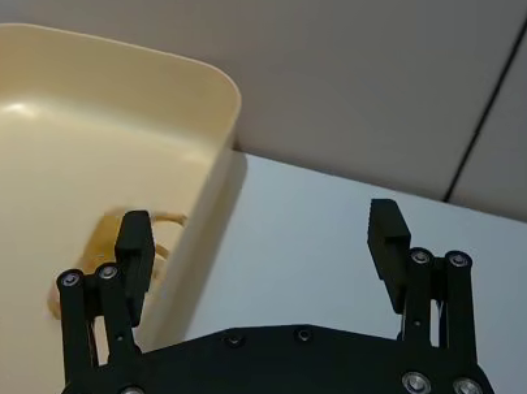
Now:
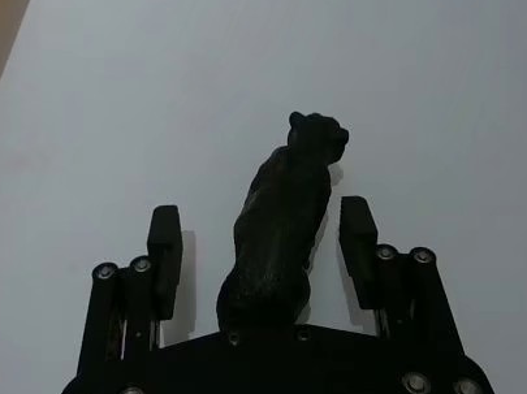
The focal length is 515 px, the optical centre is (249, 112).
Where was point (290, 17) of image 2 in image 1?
hidden
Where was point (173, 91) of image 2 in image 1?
hidden
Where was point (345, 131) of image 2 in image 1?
out of view
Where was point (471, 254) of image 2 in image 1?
out of view
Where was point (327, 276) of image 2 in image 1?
out of view
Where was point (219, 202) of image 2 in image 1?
out of view
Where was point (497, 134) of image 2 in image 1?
out of view
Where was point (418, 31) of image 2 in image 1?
[502, 312]
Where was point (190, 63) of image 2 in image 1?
[329, 307]
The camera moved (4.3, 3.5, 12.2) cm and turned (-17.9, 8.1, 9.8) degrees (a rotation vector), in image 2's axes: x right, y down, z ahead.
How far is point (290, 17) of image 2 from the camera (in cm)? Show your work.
In image 1: hidden, so can't triangulate
Depth ≈ 26.4 cm
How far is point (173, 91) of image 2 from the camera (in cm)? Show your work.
In image 1: hidden, so can't triangulate
Depth ≈ 23.3 cm
